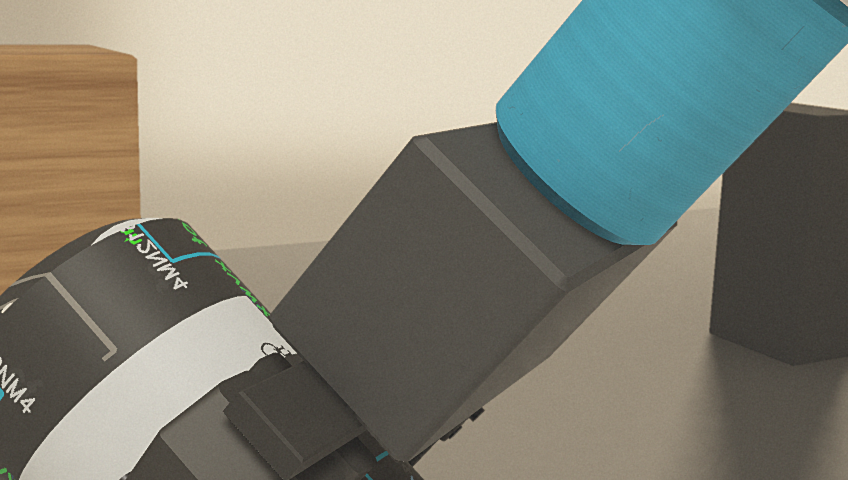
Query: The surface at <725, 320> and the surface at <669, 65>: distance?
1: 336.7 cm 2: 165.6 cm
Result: 1
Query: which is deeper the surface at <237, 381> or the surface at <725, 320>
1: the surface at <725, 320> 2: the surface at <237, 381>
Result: 1
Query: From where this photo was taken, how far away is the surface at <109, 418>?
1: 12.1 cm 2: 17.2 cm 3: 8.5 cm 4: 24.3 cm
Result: 4
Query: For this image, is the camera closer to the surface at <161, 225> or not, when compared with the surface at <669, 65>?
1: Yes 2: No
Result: 2
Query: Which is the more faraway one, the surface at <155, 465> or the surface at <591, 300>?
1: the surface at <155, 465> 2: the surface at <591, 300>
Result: 2
